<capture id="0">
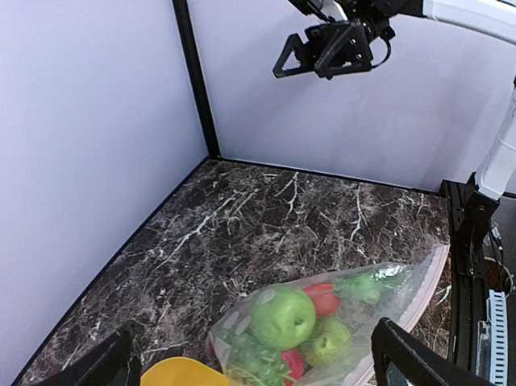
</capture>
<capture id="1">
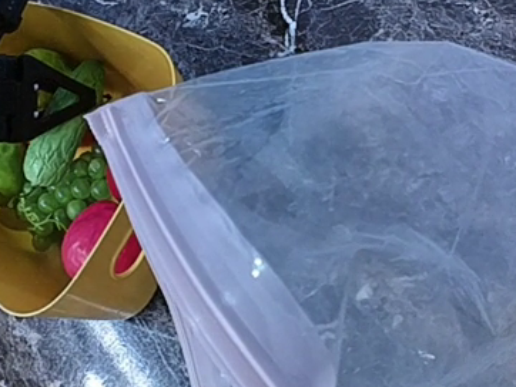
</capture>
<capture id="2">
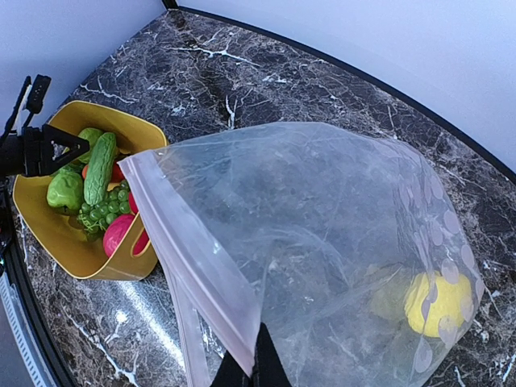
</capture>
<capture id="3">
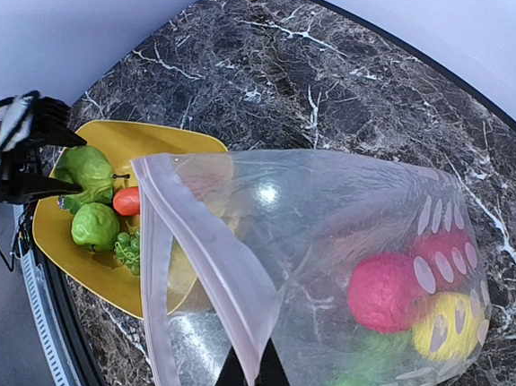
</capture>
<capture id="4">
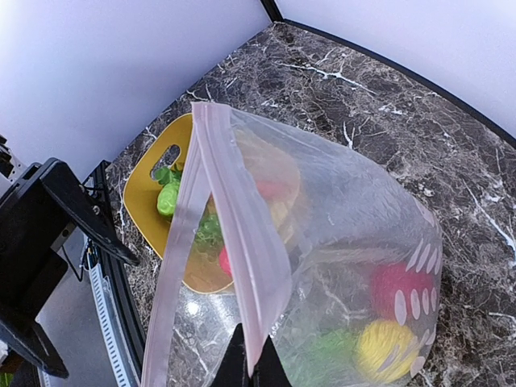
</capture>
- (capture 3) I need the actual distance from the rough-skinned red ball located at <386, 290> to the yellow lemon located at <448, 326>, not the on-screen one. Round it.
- 0.07 m
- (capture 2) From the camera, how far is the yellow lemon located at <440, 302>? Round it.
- 0.25 m
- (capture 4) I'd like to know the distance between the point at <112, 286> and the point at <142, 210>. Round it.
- 0.22 m
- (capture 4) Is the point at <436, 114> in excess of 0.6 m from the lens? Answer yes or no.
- no
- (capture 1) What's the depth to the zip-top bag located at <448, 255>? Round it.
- 0.29 m
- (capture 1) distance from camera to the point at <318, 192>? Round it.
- 0.31 m
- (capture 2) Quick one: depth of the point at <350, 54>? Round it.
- 0.42 m
